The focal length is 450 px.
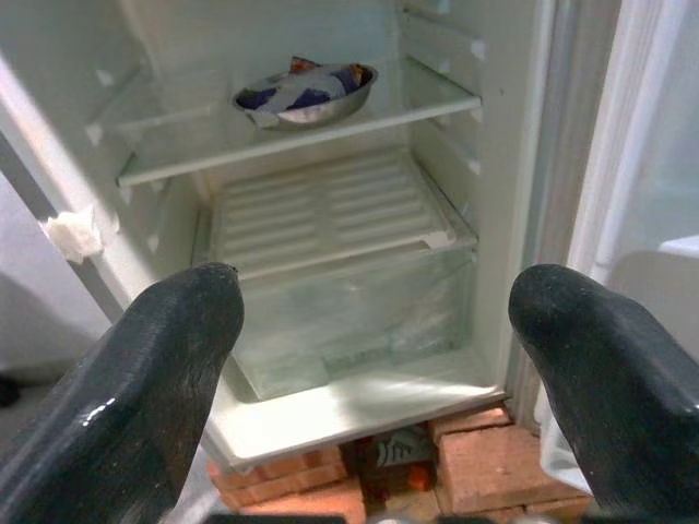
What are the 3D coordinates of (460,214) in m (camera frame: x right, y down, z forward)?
(0.140, -0.060, 0.585)

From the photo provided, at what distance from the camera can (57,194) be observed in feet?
1.148

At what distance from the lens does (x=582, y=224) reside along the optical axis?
13.01 inches

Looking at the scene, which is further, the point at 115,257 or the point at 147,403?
the point at 115,257

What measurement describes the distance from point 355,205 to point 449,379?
0.958ft

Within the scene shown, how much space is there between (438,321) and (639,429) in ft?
1.982

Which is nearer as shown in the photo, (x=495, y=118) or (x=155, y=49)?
(x=495, y=118)

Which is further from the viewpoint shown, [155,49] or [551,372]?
[155,49]

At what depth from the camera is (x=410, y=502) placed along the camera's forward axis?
75.1cm

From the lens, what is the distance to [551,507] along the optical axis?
623 mm

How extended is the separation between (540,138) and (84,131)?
0.396m

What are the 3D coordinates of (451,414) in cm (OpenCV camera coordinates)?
(14.8, 23.1, 67.1)

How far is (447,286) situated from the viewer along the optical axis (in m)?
0.614

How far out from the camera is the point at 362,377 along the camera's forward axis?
0.686 meters

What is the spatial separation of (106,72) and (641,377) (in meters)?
0.549

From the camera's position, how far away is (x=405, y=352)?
0.685 metres

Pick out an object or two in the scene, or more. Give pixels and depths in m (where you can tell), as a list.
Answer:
- white ribbed shelf [327, 206]: 0.630 m
- clear drawer [350, 317]

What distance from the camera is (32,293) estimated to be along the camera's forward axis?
2.948 feet
